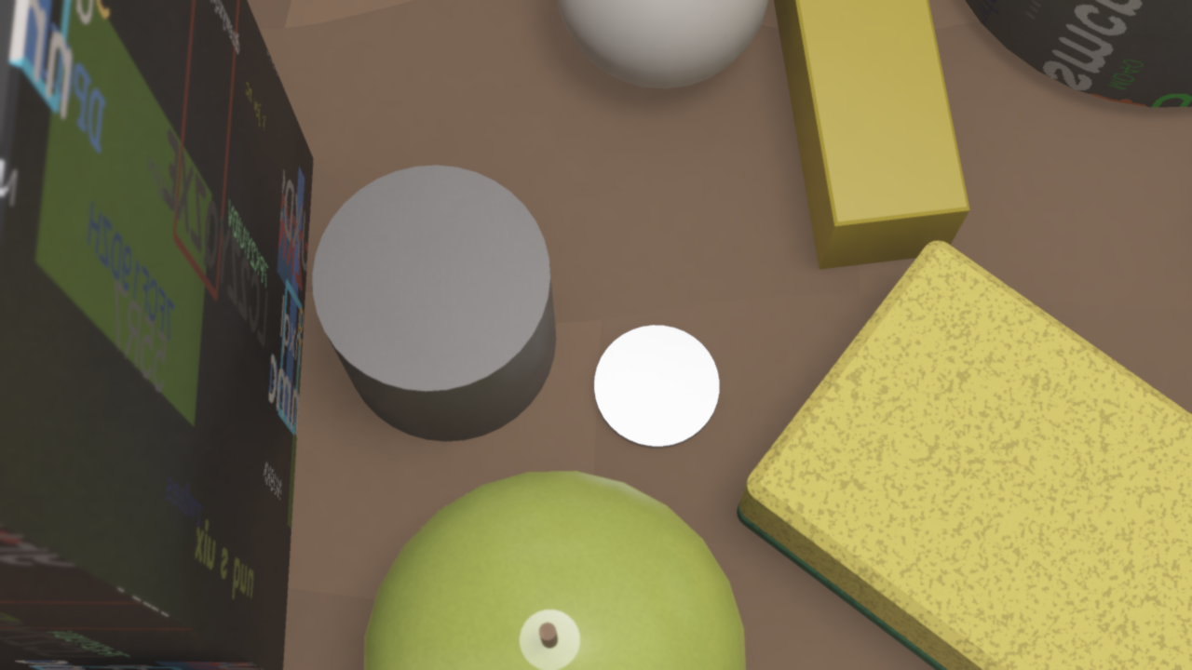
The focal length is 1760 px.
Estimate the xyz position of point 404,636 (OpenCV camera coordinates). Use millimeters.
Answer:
(-28, 45, 261)

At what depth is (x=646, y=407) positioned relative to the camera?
1.046ft

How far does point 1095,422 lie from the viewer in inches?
11.47

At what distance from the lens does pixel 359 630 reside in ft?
1.02

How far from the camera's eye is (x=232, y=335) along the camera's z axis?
0.26 metres

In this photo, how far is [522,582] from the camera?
25.7 cm

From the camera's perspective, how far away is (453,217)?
0.961 feet

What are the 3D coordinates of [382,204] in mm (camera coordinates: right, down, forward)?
(-36, -22, 294)

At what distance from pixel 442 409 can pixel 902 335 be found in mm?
79

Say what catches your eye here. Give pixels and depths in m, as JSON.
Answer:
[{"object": "cylinder", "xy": [438, 301], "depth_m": 0.289}]

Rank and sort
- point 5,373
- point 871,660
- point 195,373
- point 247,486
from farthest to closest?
1. point 871,660
2. point 247,486
3. point 195,373
4. point 5,373

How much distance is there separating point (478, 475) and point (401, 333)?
0.04 m

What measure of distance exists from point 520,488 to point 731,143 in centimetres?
9.6

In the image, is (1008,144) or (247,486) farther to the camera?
(1008,144)

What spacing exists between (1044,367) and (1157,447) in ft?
0.07

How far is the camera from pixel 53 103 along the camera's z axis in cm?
17.8

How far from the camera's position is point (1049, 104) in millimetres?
338

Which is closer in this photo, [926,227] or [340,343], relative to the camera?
[340,343]
